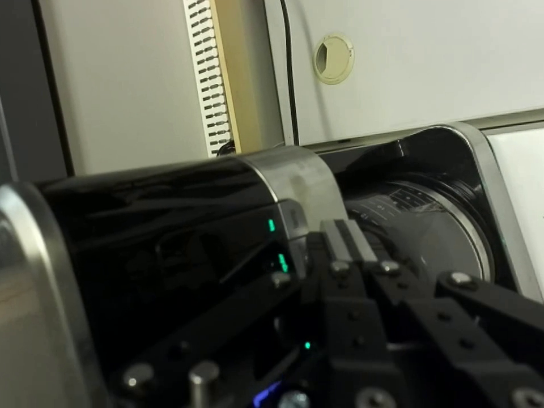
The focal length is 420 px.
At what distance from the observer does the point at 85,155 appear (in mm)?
501

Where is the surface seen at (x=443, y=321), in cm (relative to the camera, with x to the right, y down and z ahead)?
(4.0, 2.7, 9.6)

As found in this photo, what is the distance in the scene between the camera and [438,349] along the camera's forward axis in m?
0.089

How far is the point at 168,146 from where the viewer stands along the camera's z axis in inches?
23.21

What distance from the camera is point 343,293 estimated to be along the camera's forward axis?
115 millimetres

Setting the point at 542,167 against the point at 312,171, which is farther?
the point at 542,167

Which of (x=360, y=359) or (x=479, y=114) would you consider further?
(x=479, y=114)

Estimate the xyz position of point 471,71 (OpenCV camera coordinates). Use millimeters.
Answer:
(239, -159, 503)

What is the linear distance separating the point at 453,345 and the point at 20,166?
1.574ft

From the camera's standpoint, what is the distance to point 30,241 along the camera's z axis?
0.386 feet

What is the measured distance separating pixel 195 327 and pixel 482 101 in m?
0.506

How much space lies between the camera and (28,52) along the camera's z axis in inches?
17.76

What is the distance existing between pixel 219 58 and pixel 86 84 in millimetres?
180

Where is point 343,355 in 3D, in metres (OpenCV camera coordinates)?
(0.014, 0.031, 0.085)

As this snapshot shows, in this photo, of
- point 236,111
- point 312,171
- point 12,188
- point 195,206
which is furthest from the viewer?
point 236,111

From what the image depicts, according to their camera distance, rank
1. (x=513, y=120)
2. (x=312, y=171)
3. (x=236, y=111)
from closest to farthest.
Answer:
(x=312, y=171) < (x=513, y=120) < (x=236, y=111)

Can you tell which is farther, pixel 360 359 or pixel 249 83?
pixel 249 83

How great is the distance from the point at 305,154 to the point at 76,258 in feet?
0.373

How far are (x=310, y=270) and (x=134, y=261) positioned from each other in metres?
0.058

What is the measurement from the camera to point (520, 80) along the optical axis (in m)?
0.471

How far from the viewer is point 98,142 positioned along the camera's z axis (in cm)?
51.3

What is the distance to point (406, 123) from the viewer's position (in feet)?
1.870

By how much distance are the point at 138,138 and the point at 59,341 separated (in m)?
0.472
